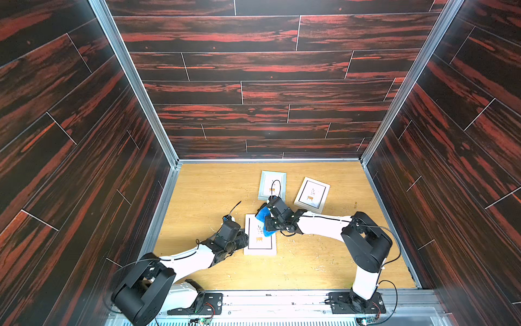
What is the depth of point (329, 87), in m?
0.899
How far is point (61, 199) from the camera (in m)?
0.555
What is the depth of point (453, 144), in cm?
68.0
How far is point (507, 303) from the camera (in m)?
0.542
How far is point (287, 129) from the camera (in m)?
1.075
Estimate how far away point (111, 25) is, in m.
0.710
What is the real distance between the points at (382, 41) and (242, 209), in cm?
91.7
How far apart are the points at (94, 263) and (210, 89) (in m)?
0.800
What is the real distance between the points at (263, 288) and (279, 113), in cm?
79.6
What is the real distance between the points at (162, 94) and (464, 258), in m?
1.323
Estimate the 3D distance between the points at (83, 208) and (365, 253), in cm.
82.6
